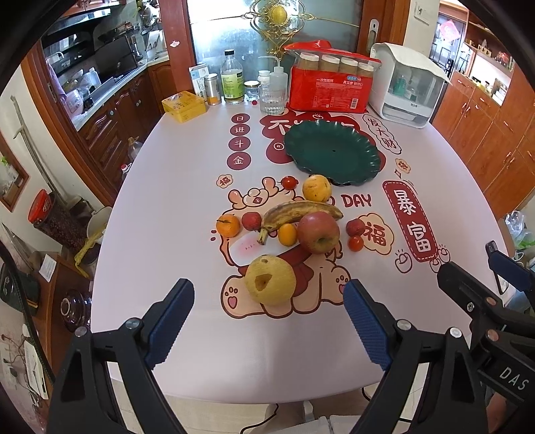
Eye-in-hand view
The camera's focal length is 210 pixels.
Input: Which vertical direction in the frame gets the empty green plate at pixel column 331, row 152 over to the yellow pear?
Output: down
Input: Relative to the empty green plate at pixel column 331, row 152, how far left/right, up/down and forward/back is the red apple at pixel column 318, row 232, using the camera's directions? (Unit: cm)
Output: 8.1 centimetres left, 18.9 centimetres down, 16.3 centimetres back
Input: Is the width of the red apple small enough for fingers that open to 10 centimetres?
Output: yes
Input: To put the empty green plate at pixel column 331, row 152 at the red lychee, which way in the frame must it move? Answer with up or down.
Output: down
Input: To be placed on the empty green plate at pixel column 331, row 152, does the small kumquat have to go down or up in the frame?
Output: up
